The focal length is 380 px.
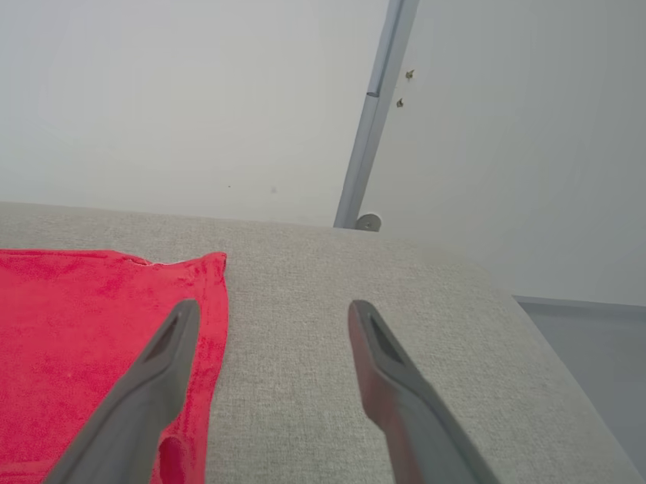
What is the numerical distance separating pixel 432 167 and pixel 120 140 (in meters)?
0.473

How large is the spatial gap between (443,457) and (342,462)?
0.505 feet

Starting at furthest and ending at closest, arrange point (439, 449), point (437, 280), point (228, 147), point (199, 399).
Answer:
point (228, 147) > point (437, 280) > point (199, 399) > point (439, 449)

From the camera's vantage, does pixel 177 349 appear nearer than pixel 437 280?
Yes

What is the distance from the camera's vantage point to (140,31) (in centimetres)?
41.0

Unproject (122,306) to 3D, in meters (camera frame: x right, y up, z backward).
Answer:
(-0.134, -0.044, -0.237)

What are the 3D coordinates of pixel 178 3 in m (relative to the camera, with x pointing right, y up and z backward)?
(-0.160, 0.269, -0.402)

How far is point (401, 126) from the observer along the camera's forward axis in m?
0.586

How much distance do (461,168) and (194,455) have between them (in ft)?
1.941

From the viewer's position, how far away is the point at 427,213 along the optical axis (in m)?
0.689

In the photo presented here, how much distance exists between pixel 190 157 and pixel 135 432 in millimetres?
494

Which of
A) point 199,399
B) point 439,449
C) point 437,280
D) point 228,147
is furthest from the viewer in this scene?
point 228,147

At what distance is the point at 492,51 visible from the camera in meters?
0.543

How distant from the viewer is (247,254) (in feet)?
1.064

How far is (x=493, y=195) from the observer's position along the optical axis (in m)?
0.690

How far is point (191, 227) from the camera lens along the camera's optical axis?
1.133ft

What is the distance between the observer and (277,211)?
1.920 feet

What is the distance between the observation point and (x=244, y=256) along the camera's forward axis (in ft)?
1.055

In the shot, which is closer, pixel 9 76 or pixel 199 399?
pixel 199 399

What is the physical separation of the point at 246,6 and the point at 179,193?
0.861 ft

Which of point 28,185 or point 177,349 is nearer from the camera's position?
point 177,349

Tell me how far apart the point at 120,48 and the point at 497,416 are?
51.2 centimetres

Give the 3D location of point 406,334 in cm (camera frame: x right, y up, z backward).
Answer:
(6.0, -6.8, -28.5)
